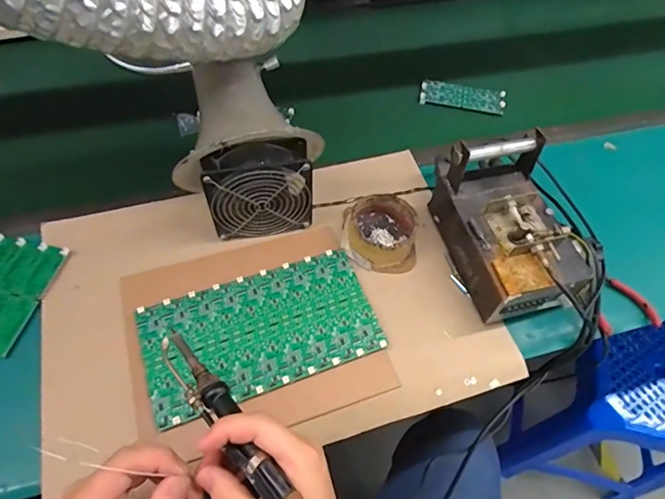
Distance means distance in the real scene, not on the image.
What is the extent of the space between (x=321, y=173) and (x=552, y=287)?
326mm

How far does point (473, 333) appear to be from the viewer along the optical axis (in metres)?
0.512

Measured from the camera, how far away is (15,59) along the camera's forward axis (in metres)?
0.797

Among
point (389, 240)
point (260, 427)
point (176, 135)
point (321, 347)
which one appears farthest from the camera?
point (176, 135)

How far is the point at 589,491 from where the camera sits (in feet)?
3.614

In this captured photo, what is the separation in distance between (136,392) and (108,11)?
13.49 inches

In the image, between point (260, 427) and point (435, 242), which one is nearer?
point (260, 427)

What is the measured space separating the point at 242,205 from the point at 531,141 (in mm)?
341

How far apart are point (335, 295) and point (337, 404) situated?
125mm

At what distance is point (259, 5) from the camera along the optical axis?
446mm

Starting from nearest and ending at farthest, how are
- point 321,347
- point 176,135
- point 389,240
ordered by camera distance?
1. point 321,347
2. point 389,240
3. point 176,135

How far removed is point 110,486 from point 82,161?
480 mm

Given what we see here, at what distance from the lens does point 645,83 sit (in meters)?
0.824

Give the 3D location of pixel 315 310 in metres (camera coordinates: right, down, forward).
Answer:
(-0.019, 0.070, 0.509)

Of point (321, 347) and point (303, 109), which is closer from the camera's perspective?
point (321, 347)

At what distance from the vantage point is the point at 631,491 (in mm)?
1017

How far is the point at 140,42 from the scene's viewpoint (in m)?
0.392

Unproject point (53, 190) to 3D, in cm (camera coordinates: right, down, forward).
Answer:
(-38.5, -8.0, 63.0)

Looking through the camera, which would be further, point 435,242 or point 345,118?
point 345,118

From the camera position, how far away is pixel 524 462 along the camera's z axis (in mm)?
1010

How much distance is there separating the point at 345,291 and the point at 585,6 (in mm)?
852

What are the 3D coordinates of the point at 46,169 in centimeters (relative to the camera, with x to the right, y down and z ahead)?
(-39.1, -10.9, 62.5)

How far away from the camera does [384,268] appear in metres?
0.553
